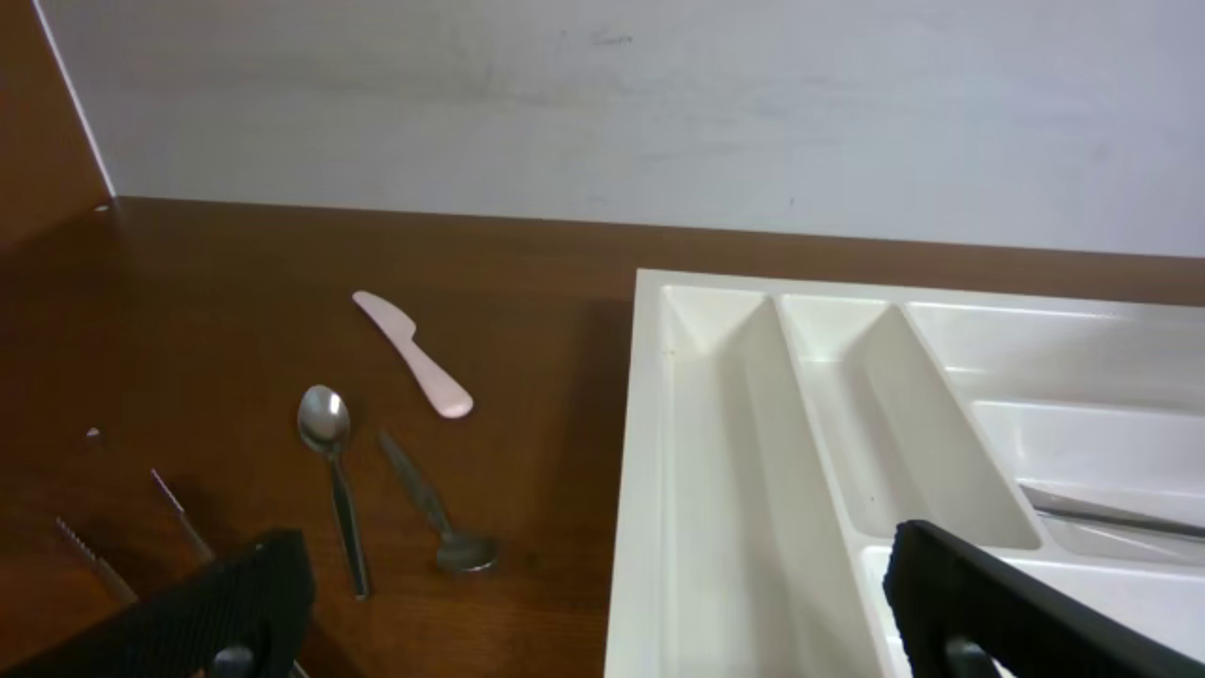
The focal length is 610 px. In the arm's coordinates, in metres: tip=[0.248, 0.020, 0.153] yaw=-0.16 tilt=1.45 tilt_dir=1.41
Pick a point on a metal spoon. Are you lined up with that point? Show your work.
Metal spoon: pixel (324, 420)
Going straight down, the gripper lands: below the image
Gap right in the image ~ -0.155 m
Gap up in the image ~ 0.203 m
Image right, in the arm's axes = (cos(yaw), sin(yaw)) = (cos(-0.16), sin(-0.16)) = (0.987, -0.159)
Image up, in the arm's axes = (-sin(yaw), cos(yaw)) = (0.159, 0.987)
Move = gap right * image right + gap up * image up = -0.155 * (0.987, -0.159) + 0.203 * (0.159, 0.987) = (-0.121, 0.225) m
Target = tip + move = (0.248, 0.020) + (-0.121, 0.225) = (0.127, 0.245) m
Length of the move = sqrt((-0.121)**2 + 0.225**2) = 0.255 m
Lined up (within 0.02 m)? 0.255 >= 0.02, so no
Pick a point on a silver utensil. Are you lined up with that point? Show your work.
Silver utensil: pixel (465, 554)
Going straight down, the gripper lands: below the image
Gap right in the image ~ -0.060 m
Gap up in the image ~ 0.124 m
Image right, in the arm's axes = (cos(yaw), sin(yaw)) = (cos(-0.16), sin(-0.16)) = (0.987, -0.159)
Image up, in the arm's axes = (-sin(yaw), cos(yaw)) = (0.159, 0.987)
Move = gap right * image right + gap up * image up = -0.060 * (0.987, -0.159) + 0.124 * (0.159, 0.987) = (-0.040, 0.132) m
Target = tip + move = (0.248, 0.020) + (-0.040, 0.132) = (0.208, 0.152) m
Length of the move = sqrt((-0.040)**2 + 0.132**2) = 0.138 m
Lined up (within 0.02 m)? 0.138 >= 0.02, so no
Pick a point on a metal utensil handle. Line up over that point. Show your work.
Metal utensil handle: pixel (420, 490)
Going straight down, the gripper lands: below the image
Gap right in the image ~ -0.091 m
Gap up in the image ~ 0.164 m
Image right, in the arm's axes = (cos(yaw), sin(yaw)) = (cos(-0.16), sin(-0.16)) = (0.987, -0.159)
Image up, in the arm's axes = (-sin(yaw), cos(yaw)) = (0.159, 0.987)
Move = gap right * image right + gap up * image up = -0.091 * (0.987, -0.159) + 0.164 * (0.159, 0.987) = (-0.064, 0.176) m
Target = tip + move = (0.248, 0.020) + (-0.064, 0.176) = (0.184, 0.196) m
Length of the move = sqrt((-0.064)**2 + 0.176**2) = 0.187 m
Already lined up (within 0.02 m)? 0.187 >= 0.02, so no
